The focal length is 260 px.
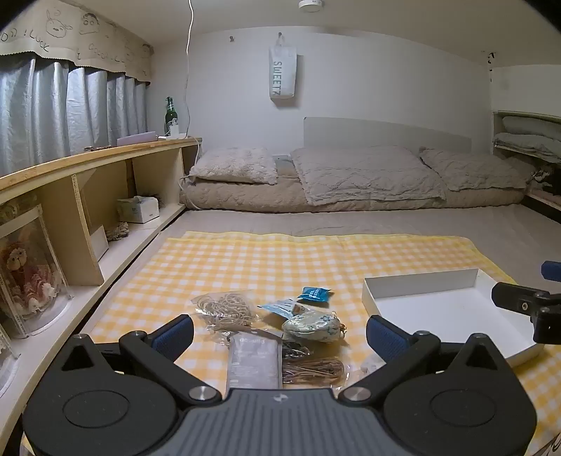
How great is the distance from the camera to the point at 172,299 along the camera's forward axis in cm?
49.3

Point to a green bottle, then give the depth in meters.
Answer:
[170, 115], 1.161 meters

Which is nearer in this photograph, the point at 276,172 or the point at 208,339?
the point at 208,339

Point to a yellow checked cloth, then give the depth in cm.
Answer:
(245, 260), 67.8 cm

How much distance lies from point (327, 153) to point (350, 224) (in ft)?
1.568

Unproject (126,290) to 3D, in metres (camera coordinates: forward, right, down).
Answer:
(0.499, -0.335, 0.075)

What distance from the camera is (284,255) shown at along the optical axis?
71.1cm

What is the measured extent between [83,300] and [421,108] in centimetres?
179.1

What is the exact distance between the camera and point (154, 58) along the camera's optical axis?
41.36 inches

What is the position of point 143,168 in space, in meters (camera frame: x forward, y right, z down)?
(1.012, -0.612, -0.392)

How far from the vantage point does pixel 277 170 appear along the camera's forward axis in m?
1.172

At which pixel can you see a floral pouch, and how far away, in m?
(314, 325), 0.365 m

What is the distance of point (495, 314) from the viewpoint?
0.407 metres

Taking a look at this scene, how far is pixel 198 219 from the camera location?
956mm

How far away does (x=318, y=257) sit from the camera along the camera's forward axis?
698 mm

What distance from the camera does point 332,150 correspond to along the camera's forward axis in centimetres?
124.1

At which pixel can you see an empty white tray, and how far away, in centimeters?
(452, 312), 44.0 centimeters

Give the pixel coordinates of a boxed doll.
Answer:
[26,273]

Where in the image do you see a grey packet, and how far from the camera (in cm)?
[252,361], 30.3 cm

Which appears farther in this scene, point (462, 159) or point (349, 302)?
point (462, 159)

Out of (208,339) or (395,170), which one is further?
(395,170)

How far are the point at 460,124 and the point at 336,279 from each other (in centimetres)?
155.1

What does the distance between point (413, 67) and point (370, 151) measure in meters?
0.687
